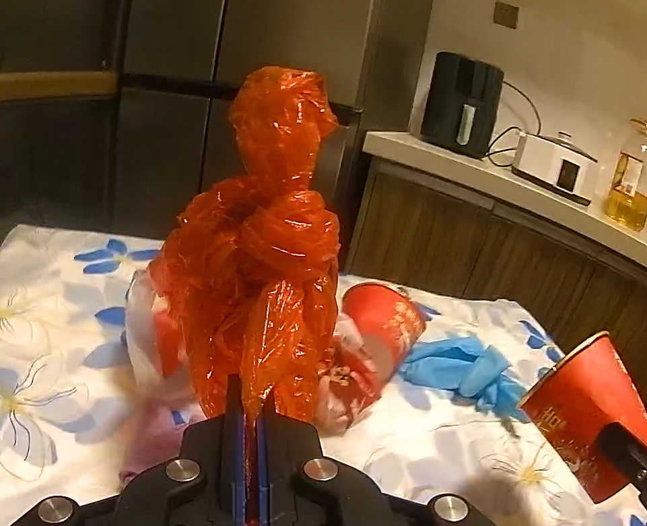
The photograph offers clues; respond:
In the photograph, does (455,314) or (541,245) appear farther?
(541,245)

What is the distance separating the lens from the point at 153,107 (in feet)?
3.317

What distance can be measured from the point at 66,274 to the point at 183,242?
1.045 feet

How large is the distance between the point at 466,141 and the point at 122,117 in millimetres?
1003

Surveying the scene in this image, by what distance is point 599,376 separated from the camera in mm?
189

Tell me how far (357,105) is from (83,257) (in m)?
0.654

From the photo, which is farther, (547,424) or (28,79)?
(28,79)

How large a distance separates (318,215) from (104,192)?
4.158ft

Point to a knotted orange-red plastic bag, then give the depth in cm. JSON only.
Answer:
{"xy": [260, 265], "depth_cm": 12.6}

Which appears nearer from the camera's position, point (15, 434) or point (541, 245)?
point (15, 434)

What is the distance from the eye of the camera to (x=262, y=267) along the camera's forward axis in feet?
0.412

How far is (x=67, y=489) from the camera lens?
0.556ft

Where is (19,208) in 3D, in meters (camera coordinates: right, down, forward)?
(-0.842, -0.170, 0.938)

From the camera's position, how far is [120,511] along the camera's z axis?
5.6 cm

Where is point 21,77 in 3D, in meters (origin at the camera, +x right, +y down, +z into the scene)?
(-0.726, -0.490, 0.762)

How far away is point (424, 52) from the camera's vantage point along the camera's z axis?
1336mm

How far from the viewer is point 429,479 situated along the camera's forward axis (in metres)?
0.259

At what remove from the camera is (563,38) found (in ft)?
3.724

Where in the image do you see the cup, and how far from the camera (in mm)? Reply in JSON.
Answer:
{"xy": [584, 413], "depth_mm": 182}
